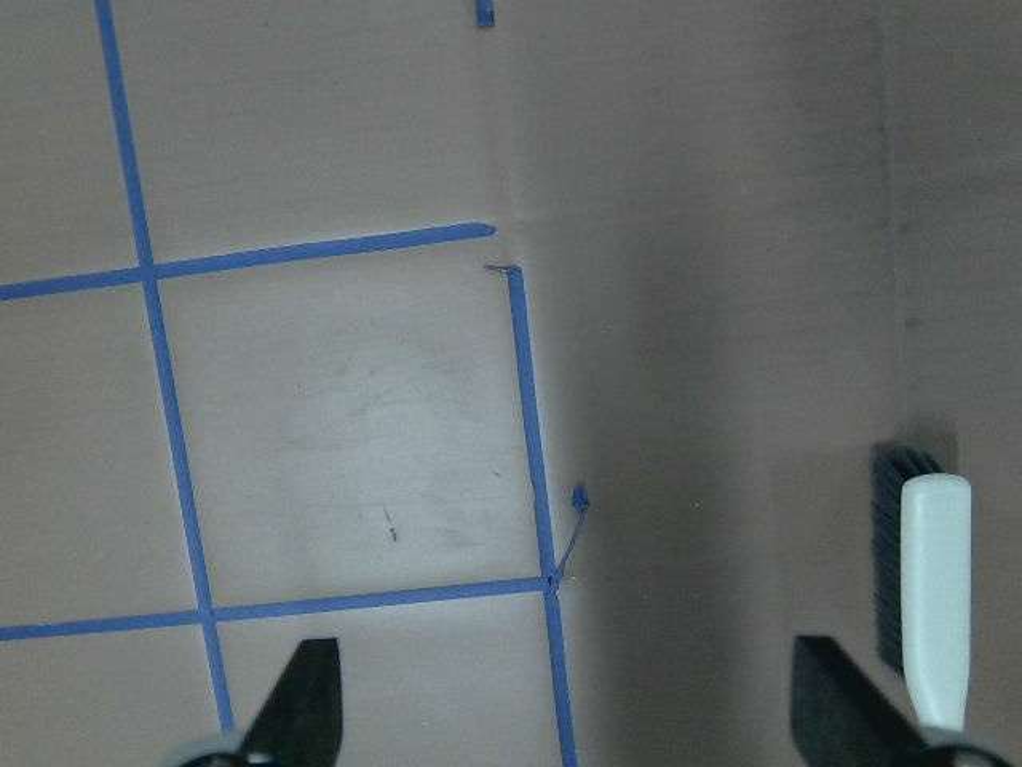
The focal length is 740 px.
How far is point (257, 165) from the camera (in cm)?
47.7
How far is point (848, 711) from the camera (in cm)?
12.0
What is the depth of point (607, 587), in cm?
50.0
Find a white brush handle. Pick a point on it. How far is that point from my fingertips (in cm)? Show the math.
Where the fingertips would meet: pixel (572, 652), depth: about 16.0 cm
White brush handle: pixel (934, 499), depth: about 42.7 cm
Ahead = object depth - fingertip depth = 42.7 - 16.0 = 26.7 cm
Right of the fingertips: about 23.0 cm
Down from the fingertips: about 0.8 cm
Distance = sqrt(ahead^2 + right^2 + down^2) = sqrt(26.7^2 + 23.0^2 + 0.8^2) = 35.2 cm
